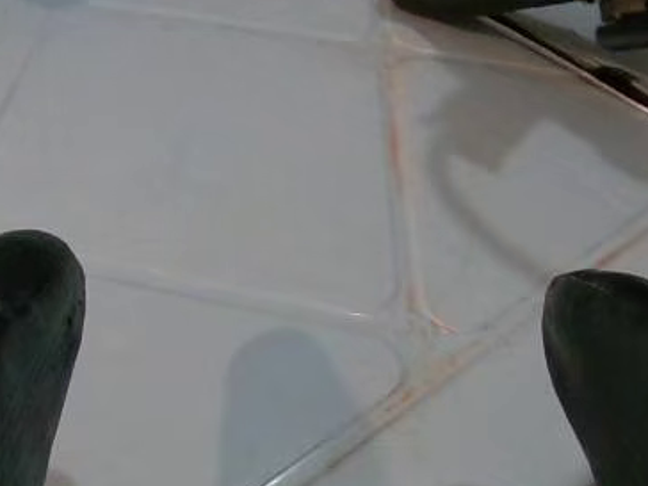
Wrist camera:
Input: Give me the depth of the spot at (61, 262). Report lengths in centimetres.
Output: 9.2 centimetres or so.
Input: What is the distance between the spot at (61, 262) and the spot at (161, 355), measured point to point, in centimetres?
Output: About 6.3 centimetres.
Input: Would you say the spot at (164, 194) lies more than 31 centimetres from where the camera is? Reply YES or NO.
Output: NO
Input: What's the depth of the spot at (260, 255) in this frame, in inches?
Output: I'd say 6.8 inches.
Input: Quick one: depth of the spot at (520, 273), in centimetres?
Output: Its depth is about 17.6 centimetres.
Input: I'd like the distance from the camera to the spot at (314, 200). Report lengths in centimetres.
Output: 18.5 centimetres.
